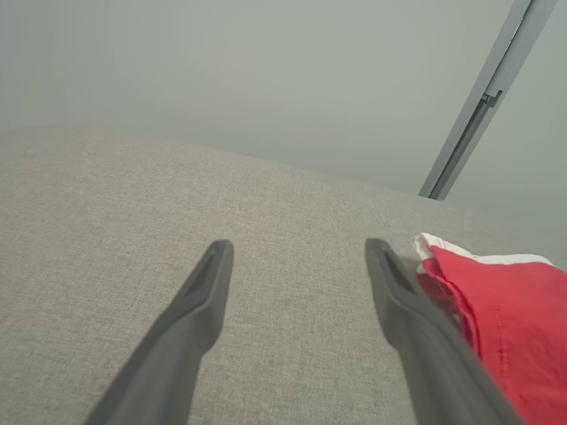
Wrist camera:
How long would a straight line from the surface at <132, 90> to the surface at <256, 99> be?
232 millimetres
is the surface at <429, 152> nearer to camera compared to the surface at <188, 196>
no
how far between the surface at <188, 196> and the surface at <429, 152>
570 millimetres
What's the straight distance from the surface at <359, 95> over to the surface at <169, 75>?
358 millimetres
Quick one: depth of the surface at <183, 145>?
428 millimetres
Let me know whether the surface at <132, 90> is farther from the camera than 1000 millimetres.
no
